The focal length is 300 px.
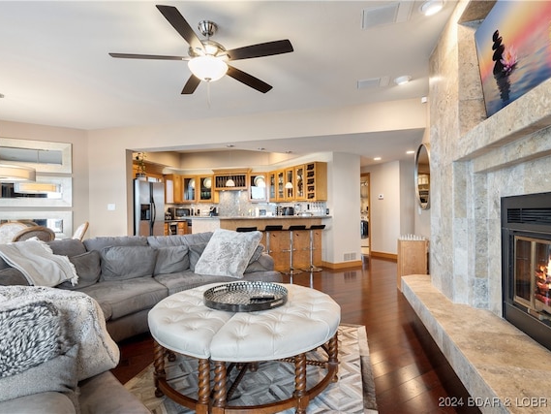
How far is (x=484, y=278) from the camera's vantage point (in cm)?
234

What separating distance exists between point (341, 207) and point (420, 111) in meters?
2.47

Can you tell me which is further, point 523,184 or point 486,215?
point 486,215

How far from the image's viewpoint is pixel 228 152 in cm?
872

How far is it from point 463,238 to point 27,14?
391 centimetres

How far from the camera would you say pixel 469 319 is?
2132 millimetres

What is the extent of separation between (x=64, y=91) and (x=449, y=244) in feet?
15.6

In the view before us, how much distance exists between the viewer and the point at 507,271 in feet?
6.93

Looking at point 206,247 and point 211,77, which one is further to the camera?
point 206,247

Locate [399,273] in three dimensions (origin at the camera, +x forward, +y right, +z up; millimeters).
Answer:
(4184, 1720, -930)

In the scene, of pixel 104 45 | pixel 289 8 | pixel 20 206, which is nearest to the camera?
pixel 289 8

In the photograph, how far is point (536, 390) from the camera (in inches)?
52.8

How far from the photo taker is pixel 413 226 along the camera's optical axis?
7006 mm

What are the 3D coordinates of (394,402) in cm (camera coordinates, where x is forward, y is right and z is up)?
(181, 72, -118)

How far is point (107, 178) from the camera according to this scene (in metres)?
5.52

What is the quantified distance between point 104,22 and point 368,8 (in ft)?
7.10

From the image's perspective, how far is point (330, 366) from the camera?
195 centimetres

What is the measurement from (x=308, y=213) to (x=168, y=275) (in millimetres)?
4169

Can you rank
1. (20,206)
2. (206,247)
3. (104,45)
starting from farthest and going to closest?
(20,206) > (206,247) > (104,45)

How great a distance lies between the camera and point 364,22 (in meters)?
2.53

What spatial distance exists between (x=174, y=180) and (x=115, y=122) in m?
3.81

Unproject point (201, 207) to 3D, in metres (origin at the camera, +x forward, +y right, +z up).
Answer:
(9.24, -2.32, 0.00)

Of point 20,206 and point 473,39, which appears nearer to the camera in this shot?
point 473,39
